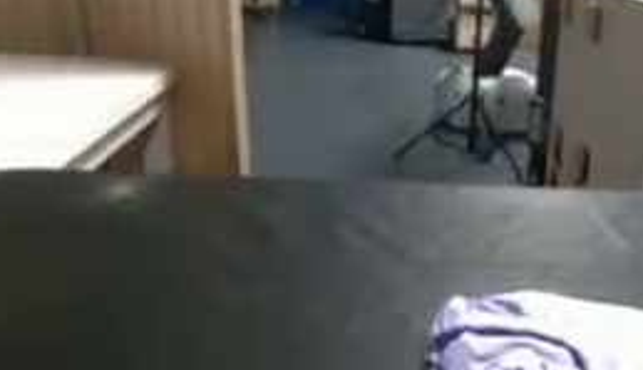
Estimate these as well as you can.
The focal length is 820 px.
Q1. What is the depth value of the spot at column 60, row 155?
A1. Approximately 861 mm.

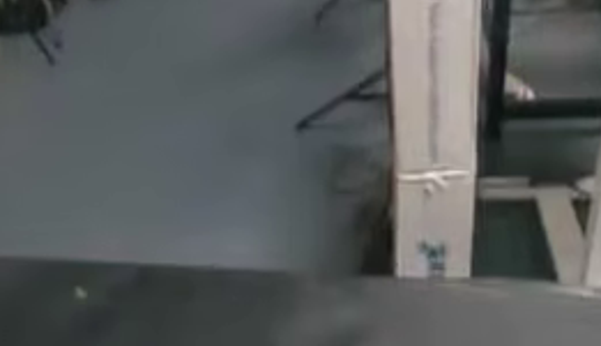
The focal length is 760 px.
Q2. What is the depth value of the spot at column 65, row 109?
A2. Approximately 2654 mm.

